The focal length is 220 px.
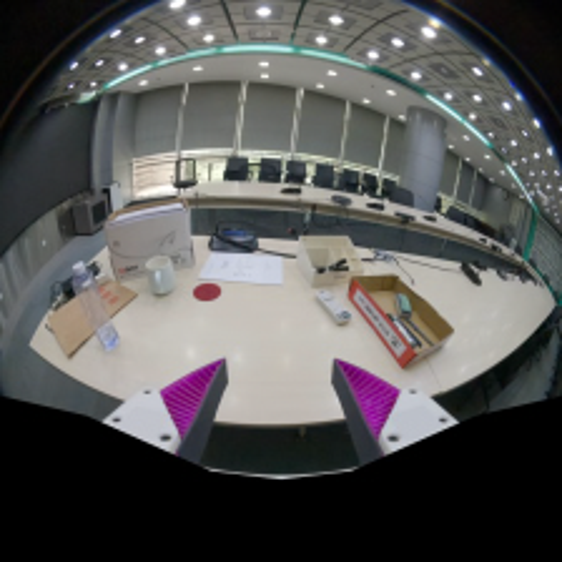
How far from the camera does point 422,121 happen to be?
110.82 inches

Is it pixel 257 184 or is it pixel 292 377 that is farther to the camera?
pixel 257 184

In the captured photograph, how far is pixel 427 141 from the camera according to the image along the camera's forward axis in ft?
9.777

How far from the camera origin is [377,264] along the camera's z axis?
0.963 metres

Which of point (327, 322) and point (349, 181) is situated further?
point (349, 181)

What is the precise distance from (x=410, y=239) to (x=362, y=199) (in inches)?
77.96

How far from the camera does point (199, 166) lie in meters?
4.382

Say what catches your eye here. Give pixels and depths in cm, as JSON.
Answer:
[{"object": "table", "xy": [277, 339], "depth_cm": 53.3}, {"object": "bottle", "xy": [99, 309], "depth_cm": 35.8}]

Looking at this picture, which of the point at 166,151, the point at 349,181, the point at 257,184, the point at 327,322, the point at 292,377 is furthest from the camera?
the point at 349,181

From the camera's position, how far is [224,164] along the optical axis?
451.0cm

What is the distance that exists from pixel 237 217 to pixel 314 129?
10.577 feet

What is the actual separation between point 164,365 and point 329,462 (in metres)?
1.069

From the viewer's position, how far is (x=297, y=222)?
11.872 ft

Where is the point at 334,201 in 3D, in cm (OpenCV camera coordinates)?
(50.8, -75.2, 198.7)

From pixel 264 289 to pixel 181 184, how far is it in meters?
4.169

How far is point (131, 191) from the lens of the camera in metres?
3.996

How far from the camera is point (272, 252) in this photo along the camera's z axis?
3.004 feet

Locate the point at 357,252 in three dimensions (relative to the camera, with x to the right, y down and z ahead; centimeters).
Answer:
(37.6, -13.8, 104.8)
